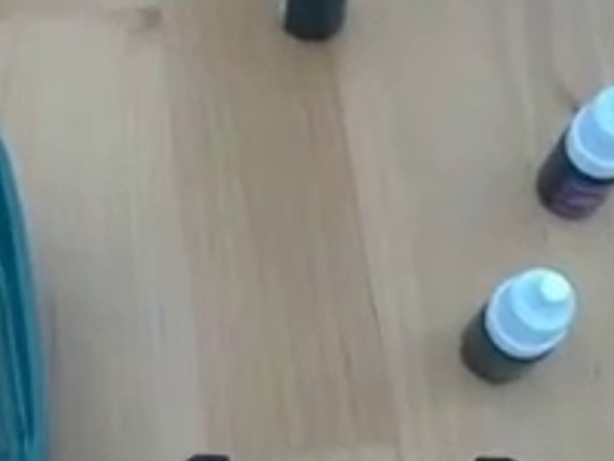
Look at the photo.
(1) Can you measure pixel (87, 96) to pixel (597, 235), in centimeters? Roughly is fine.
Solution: 14
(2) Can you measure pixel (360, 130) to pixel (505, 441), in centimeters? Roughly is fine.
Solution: 9
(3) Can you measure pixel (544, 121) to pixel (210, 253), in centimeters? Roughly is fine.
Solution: 10
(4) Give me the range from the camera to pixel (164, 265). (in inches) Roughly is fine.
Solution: 10
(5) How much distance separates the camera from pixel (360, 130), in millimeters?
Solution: 276
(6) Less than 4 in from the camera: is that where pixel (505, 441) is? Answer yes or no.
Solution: No
